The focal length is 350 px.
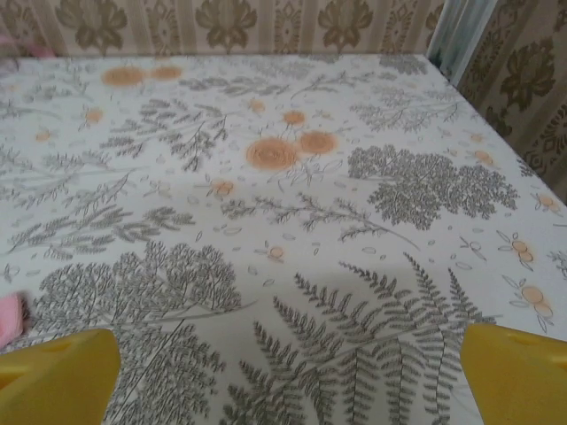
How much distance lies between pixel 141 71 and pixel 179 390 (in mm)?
306

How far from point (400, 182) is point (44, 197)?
250mm

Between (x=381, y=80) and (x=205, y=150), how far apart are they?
213 mm

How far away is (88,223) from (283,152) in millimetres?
147

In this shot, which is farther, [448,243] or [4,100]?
[4,100]

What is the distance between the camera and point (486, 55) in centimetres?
40.2

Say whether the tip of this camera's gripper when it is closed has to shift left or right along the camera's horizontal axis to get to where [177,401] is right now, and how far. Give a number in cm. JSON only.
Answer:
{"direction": "left", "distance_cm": 5.0}

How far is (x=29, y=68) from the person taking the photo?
0.332 m

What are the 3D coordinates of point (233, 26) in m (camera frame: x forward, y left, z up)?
(0.396, 0.061, 0.215)

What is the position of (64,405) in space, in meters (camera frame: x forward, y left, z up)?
(0.073, 0.047, -0.041)

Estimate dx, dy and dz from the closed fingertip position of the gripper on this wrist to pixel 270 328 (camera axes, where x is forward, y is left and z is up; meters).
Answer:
(0.088, 0.009, -0.026)

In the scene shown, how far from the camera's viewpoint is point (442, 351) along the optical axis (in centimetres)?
18.0

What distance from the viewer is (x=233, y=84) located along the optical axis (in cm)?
33.9

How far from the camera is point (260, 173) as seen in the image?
0.259m

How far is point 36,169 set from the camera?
24.4 centimetres

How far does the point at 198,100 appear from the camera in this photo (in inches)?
12.47

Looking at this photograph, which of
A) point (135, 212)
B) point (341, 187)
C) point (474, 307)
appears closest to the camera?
point (474, 307)

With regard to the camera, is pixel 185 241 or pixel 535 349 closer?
pixel 535 349

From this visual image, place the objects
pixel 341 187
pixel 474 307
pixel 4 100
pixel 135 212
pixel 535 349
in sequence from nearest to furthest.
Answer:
1. pixel 535 349
2. pixel 474 307
3. pixel 135 212
4. pixel 341 187
5. pixel 4 100

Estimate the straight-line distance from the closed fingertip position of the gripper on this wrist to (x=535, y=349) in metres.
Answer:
0.056

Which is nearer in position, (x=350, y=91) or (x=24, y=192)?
(x=24, y=192)

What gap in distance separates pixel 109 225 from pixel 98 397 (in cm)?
15.2

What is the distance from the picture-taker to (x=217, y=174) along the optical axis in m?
0.254

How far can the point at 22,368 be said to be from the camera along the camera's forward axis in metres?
0.070

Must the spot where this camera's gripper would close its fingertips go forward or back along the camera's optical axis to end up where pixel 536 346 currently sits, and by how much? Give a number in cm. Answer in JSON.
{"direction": "back", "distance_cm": 1.9}

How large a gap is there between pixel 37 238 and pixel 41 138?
0.338ft

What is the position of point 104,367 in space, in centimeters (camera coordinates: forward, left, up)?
(8.7, 4.6, -4.0)
